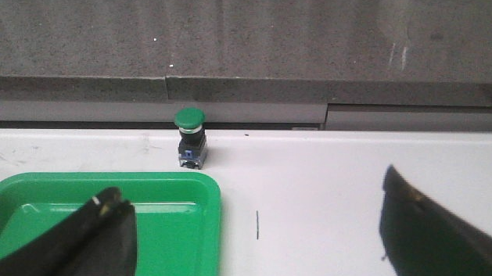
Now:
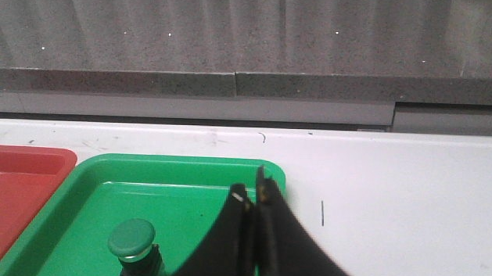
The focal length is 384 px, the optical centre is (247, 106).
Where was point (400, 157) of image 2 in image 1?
[332, 158]
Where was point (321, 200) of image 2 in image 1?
[257, 210]
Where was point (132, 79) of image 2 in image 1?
[50, 84]
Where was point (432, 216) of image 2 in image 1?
[359, 221]
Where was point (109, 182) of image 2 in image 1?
[30, 204]
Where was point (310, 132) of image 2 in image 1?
[246, 133]
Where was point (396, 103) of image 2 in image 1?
[329, 104]
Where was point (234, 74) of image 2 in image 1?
[164, 79]
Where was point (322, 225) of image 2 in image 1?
[257, 238]
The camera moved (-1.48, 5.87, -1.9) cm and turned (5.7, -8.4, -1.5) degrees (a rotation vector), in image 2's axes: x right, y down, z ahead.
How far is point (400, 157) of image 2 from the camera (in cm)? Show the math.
Match in image 1: (332, 158)
Lens distortion: small
Corrected for the turn = (332, 158) rotated by (-5.7, 8.4, 1.5) degrees = (394, 204)
Parallax in y = 204 - 157 = 47 px
Pixels from centre = 204 - 106 = 98 px
Depth = (focal length * move down - pixels from centre * move ahead) / parallax = (384 * 5.87 - 98 * (-1.9)) / 47 = (2254.08 - (-186.2)) / 47 = 2440.28 / 47 = 51.9 cm
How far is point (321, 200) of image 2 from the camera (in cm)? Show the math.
Match in image 1: (257, 210)
Lens distortion: small
Corrected for the turn = (257, 210) rotated by (-5.7, 8.4, 1.5) degrees = (312, 255)
Parallax in y = 255 - 200 = 55 px
Pixels from centre = 255 - 106 = 149 px
Depth = (focal length * move down - pixels from centre * move ahead) / parallax = (384 * 5.87 - 149 * (-1.9)) / 55 = (2254.08 - (-283.1)) / 55 = 2537.18 / 55 = 46.1 cm
